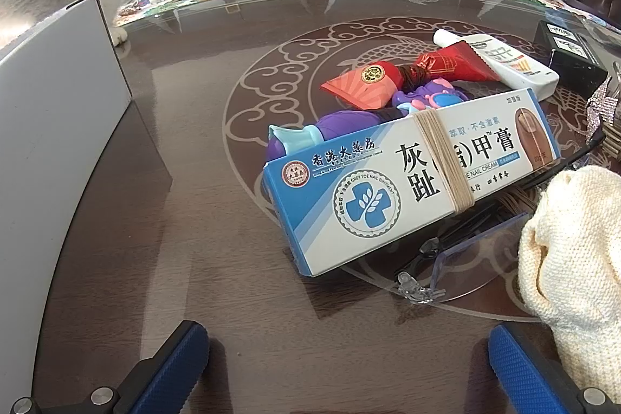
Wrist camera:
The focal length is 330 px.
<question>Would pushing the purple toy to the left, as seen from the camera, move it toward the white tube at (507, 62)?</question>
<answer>no</answer>
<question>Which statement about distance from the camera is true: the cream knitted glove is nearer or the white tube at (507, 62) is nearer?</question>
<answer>the cream knitted glove is nearer</answer>
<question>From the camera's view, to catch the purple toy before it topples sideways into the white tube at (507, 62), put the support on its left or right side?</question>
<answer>right</answer>
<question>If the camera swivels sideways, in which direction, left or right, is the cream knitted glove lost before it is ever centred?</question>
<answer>left</answer>
